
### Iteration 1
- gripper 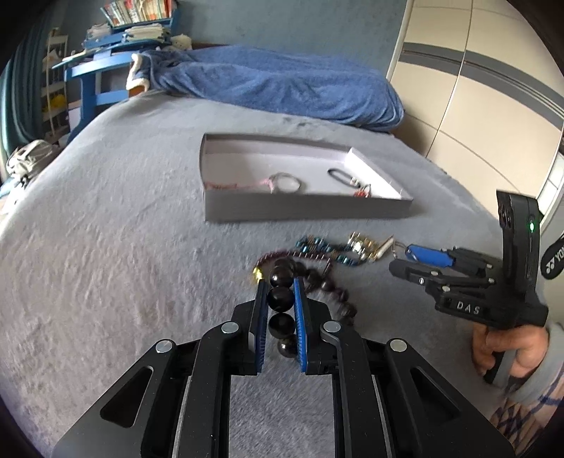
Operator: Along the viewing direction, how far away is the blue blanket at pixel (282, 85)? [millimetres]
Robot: 809
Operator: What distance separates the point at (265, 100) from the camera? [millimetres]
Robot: 824
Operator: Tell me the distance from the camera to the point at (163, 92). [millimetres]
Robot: 672

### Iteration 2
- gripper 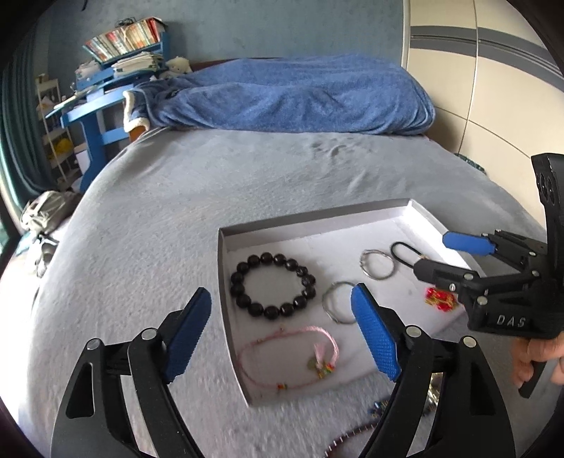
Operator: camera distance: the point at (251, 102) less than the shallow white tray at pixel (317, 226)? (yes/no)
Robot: no
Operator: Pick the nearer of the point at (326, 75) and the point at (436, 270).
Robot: point at (436, 270)
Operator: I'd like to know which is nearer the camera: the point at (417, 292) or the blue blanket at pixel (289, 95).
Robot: point at (417, 292)

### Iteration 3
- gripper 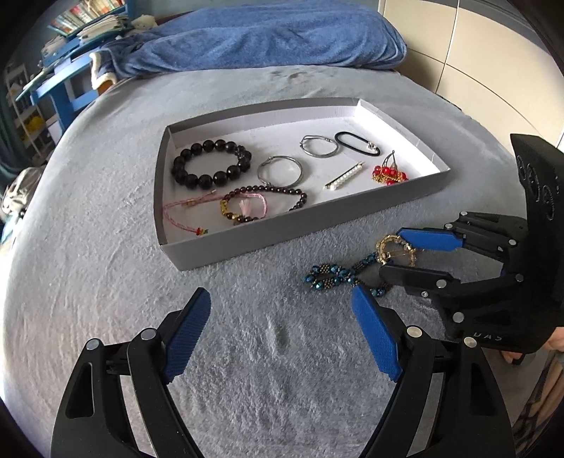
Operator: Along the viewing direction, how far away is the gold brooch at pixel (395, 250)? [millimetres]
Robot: 163
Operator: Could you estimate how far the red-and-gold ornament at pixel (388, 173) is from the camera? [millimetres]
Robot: 201
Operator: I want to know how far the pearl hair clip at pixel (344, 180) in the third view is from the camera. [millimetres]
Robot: 207
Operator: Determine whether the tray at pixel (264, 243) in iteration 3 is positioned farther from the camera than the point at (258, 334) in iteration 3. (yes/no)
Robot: yes

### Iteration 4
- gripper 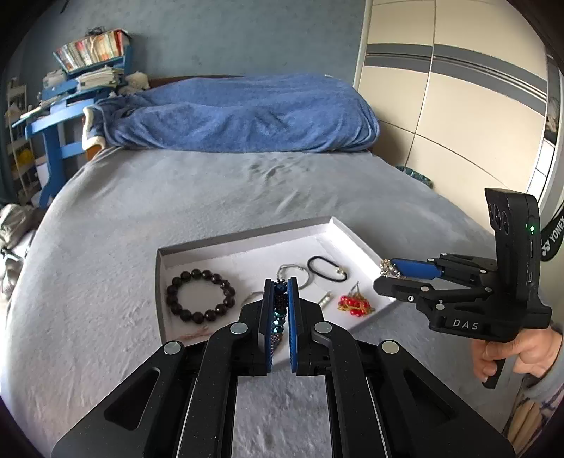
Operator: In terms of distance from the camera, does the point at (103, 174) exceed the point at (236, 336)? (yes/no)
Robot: yes
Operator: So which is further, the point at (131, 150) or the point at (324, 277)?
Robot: point at (131, 150)
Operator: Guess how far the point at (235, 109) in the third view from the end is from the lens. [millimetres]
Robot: 726
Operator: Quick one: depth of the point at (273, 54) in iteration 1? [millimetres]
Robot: 892
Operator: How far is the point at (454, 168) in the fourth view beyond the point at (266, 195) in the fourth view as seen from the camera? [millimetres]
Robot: 490
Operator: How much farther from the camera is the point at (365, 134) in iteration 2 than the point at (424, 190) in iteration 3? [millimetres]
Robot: 575
